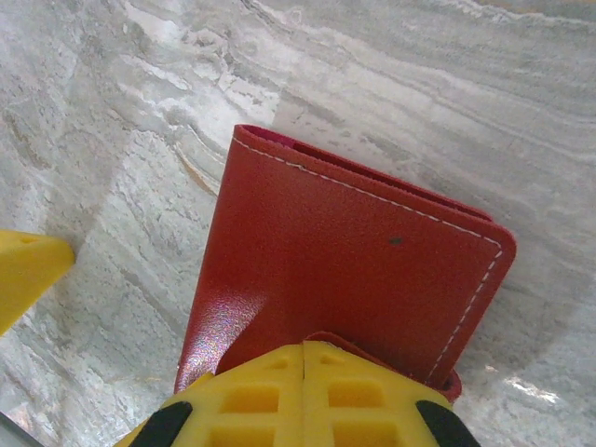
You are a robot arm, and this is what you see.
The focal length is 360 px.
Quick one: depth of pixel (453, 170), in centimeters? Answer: 9.1 centimetres
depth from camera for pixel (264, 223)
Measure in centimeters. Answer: 9.8 centimetres
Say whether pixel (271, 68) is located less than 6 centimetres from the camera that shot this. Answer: No
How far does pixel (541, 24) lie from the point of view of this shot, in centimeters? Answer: 7.8 centimetres
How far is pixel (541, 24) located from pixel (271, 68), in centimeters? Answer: 6.7 centimetres
